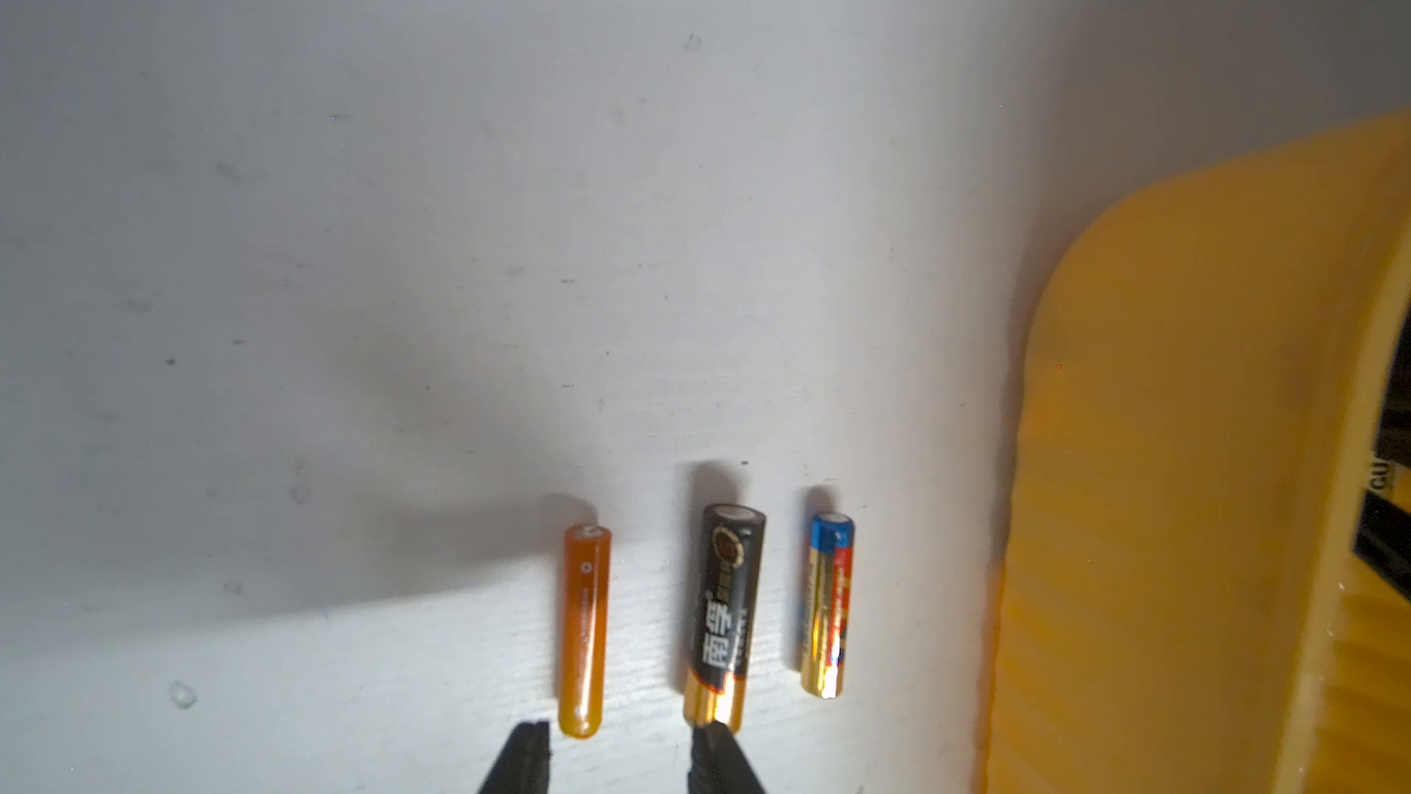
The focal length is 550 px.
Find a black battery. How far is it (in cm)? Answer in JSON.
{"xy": [726, 614], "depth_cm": 12.0}
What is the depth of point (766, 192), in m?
0.118
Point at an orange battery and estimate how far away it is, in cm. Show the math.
Pixel: (583, 631)
Edges: (579, 739), (588, 525)
Apparent size = sqrt((588 - 579)^2 + (739 - 525)^2) = 214 px
True size: about 4.6 cm
Distance = focal length * true size / apparent size = 550 * 4.6 / 214 = 11.8 cm
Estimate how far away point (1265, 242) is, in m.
0.091
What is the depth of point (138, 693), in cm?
10.7
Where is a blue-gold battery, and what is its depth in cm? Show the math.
Pixel: (829, 605)
Edges: (821, 697), (833, 513)
Apparent size = sqrt((833 - 821)^2 + (697 - 513)^2) = 184 px
True size: about 4.4 cm
Distance = focal length * true size / apparent size = 550 * 4.4 / 184 = 13.2 cm
